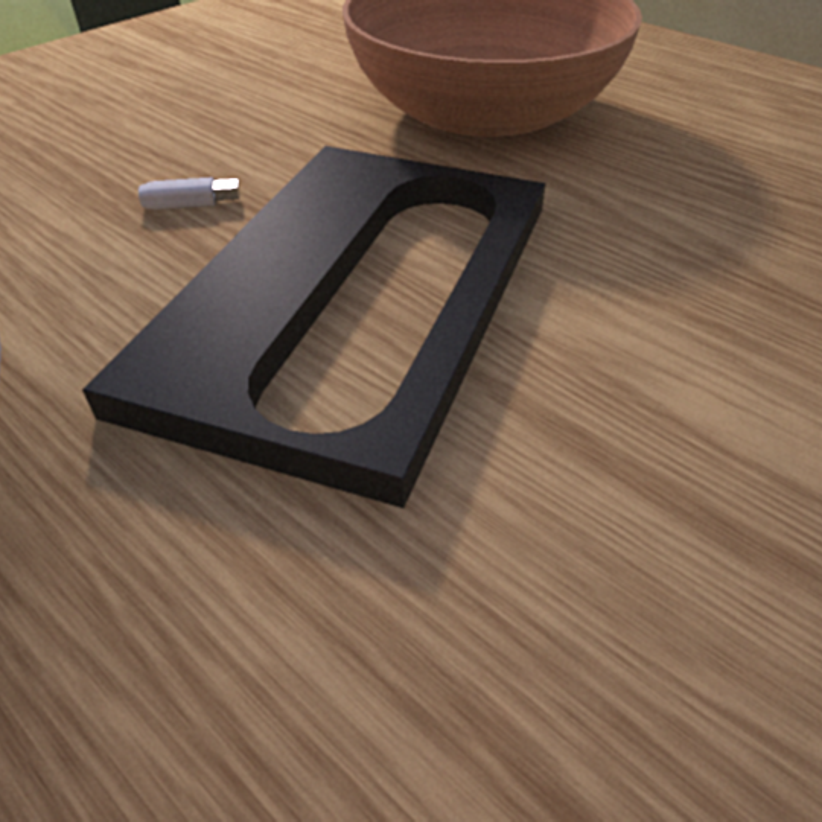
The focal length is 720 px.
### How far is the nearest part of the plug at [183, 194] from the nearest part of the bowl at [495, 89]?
about 0.09 m

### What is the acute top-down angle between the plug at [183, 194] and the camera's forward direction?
about 83 deg

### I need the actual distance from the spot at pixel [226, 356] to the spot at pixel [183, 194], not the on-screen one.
about 0.14 m

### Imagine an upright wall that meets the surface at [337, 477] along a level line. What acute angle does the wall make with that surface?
about 0 deg

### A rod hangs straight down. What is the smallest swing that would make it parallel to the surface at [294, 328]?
about 1 deg

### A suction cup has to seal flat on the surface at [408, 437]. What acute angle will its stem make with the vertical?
about 0 deg

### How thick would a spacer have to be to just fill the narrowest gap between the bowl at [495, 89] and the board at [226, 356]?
about 0.03 m

